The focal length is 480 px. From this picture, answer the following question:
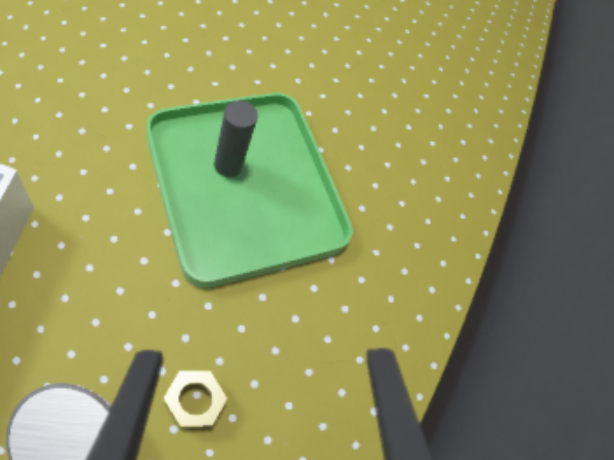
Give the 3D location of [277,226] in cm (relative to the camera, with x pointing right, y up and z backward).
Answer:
(-2.5, 0.3, -40.7)

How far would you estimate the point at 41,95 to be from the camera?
1.309 ft

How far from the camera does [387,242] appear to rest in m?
0.435

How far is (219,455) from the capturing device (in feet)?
1.047

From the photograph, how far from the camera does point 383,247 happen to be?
0.432 meters

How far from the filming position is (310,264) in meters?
0.404

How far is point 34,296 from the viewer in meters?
0.326

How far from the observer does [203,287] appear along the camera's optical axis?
0.369 metres

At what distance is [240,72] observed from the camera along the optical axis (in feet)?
1.555

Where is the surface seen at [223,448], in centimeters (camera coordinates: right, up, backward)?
(-6.0, -16.1, -32.2)
